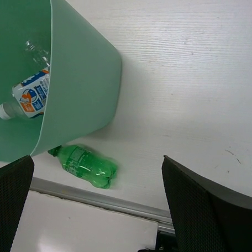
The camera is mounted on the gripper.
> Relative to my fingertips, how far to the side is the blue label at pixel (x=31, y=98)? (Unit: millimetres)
Left: 116 millimetres.
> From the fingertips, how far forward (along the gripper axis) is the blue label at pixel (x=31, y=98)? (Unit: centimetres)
18.7 centimetres.
